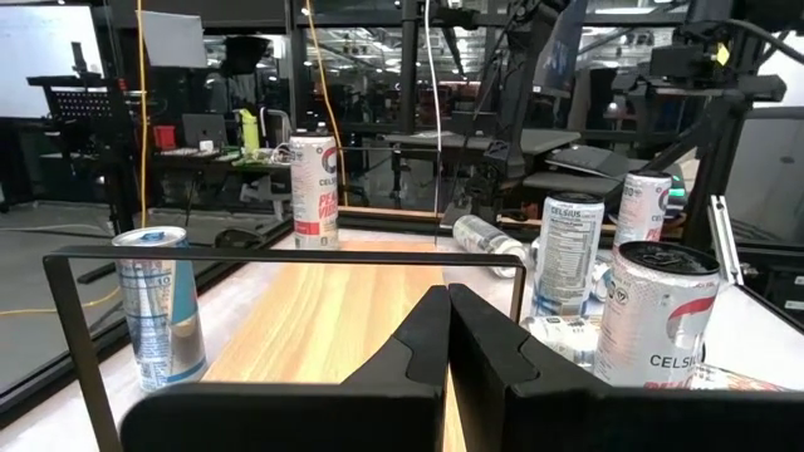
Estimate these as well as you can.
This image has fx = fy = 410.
> In this picture, the silver can at (573, 209) is left of the gripper or right?
right
> How far am I from the white can at (314, 158), measured at the fingertips in centimetres? A rough figure will do.
41 centimeters
> What forward distance along the gripper's pointing direction separates the fingertips from the silver can at (573, 209) in centimetres? A rough figure will do.
27 centimeters
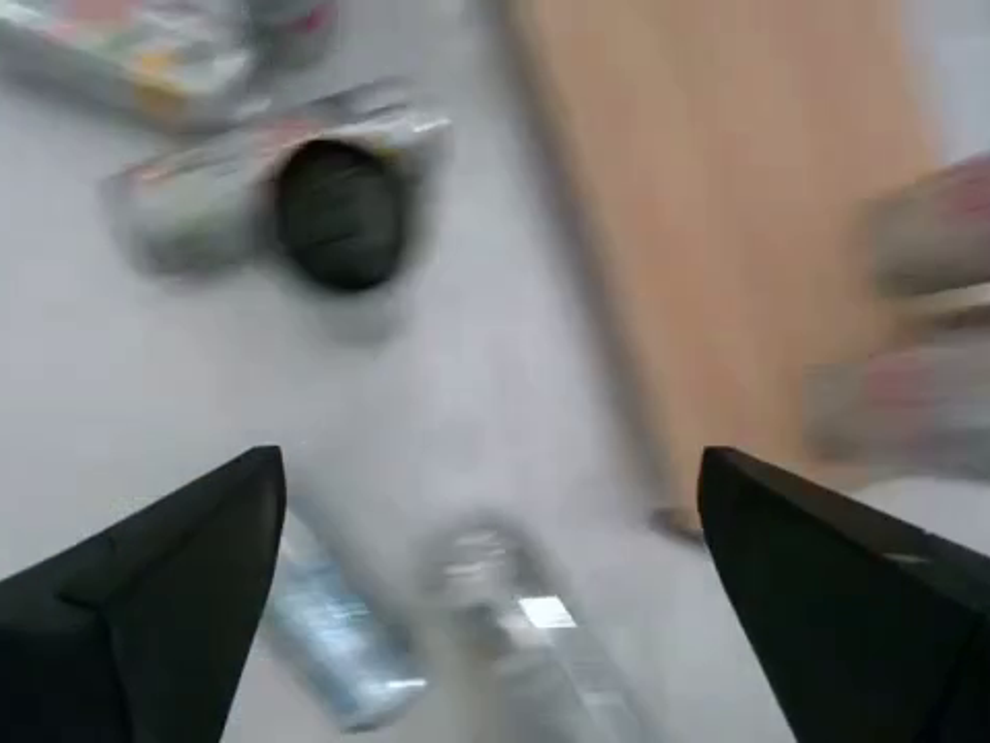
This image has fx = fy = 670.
> In this picture, the silver can at (570, 702) is left of the gripper or right?
right
> How far am I from the canned beverage at (345, 651), measured at the fingertips in centimetres? A rough figure will do.
25 centimeters
> What forward distance along the gripper's pointing direction separates the fingertips from the silver can at (570, 702) in centimetres? A rough figure will do.
15 centimeters
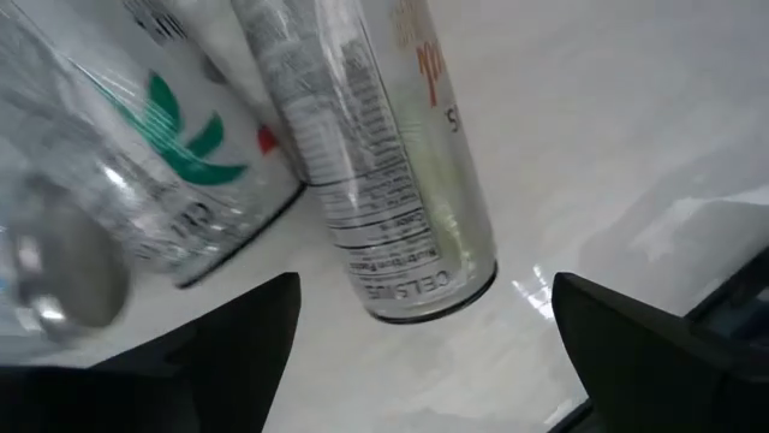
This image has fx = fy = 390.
> In this picture, the can at (201, 184) is left of the gripper or right?
left
> How far am I from the canned beverage at (349, 55), measured at the fingertips in centimetres? A rough figure will do.
6 centimeters
